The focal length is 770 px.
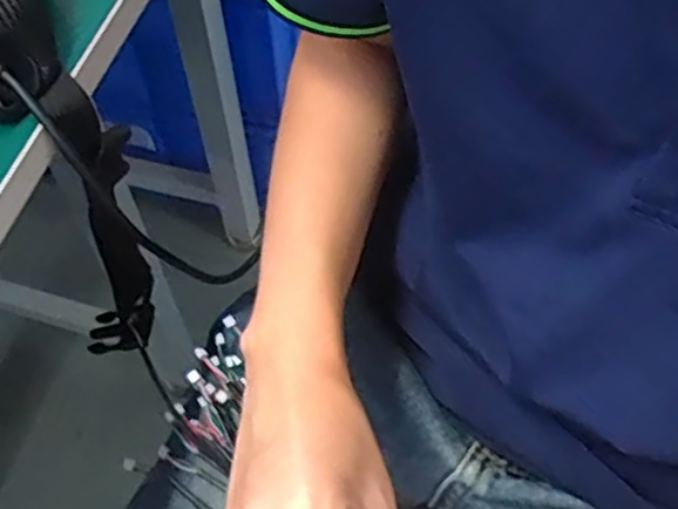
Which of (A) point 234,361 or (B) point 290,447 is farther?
(A) point 234,361

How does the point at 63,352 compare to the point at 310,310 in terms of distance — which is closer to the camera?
the point at 310,310

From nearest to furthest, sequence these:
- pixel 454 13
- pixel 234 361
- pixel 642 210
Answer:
pixel 454 13 → pixel 642 210 → pixel 234 361

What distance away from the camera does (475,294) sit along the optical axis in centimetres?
36.9

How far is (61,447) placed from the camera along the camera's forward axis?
99.2cm

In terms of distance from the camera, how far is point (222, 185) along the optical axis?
996mm

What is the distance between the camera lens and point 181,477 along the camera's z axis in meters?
0.458

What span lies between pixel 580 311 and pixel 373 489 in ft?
0.371

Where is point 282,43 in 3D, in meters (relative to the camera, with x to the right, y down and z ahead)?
(-0.064, -0.239, 0.858)

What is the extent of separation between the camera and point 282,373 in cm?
32.6

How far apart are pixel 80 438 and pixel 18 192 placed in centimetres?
77.3

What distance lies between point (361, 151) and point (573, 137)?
0.379 ft

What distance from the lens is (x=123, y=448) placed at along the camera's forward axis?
1.049m

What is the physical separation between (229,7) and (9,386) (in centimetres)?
54.0

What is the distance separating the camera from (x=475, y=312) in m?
0.374

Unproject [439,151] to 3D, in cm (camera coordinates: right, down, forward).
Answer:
(4.3, -4.5, 33.8)

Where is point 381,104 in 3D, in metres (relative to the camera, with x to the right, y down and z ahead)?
(0.022, -0.077, 0.395)

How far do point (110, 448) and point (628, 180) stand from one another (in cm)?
89.5

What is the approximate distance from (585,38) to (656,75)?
2.6cm

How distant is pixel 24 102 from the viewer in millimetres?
326

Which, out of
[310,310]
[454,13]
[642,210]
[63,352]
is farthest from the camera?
[63,352]

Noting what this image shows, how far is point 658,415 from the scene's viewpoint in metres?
0.333

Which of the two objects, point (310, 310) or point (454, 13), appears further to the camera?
point (310, 310)
